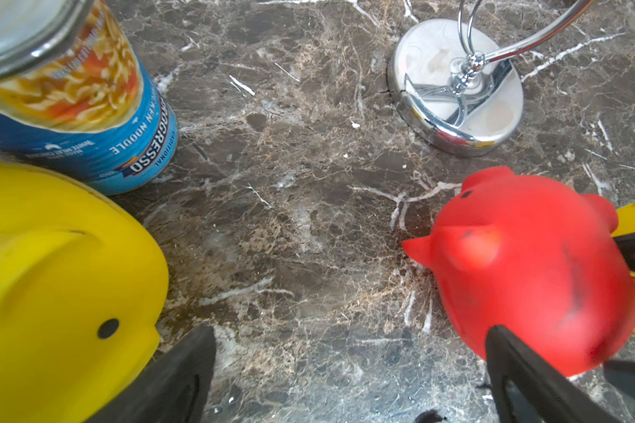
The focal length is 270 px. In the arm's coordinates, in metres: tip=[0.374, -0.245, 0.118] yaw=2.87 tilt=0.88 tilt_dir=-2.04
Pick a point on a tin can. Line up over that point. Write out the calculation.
Tin can: pixel (65, 101)
Where the gripper would land: (314, 323)
Offset right in the picture ≈ -0.122 m
Offset up in the picture ≈ 0.087 m
Picture right, in the arm's axes = (cos(yaw), sin(yaw)) = (cos(2.87), sin(2.87)) = (-0.963, 0.268)
Picture up, in the arm's axes = (-sin(yaw), cos(yaw)) = (-0.268, -0.963)
Move = offset right · picture right + offset up · picture up = -0.122 · (-0.963, 0.268) + 0.087 · (-0.268, -0.963) = (0.094, -0.116) m
Target = tip + move = (0.374, -0.245) + (0.094, -0.116) = (0.468, -0.361) m
Length of the move = √(0.094² + (-0.116)²) = 0.149 m
Lined up before moving (within 0.02 m)? 0.149 ≥ 0.02, so no
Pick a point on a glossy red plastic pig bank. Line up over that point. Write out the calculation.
Glossy red plastic pig bank: pixel (520, 252)
Where the gripper would land: (314, 323)
Offset right in the picture ≈ 0.092 m
Offset up in the picture ≈ 0.034 m
Picture right, in the arm's axes = (cos(yaw), sin(yaw)) = (cos(2.87), sin(2.87)) = (-0.963, 0.268)
Picture up, in the arm's axes = (-sin(yaw), cos(yaw)) = (-0.268, -0.963)
Move = offset right · picture right + offset up · picture up = 0.092 · (-0.963, 0.268) + 0.034 · (-0.268, -0.963) = (-0.098, -0.008) m
Target = tip + move = (0.374, -0.245) + (-0.098, -0.008) = (0.276, -0.253) m
Length of the move = √((-0.098)² + (-0.008)²) = 0.098 m
Lined up before moving (within 0.02 m)? 0.098 ≥ 0.02, so no
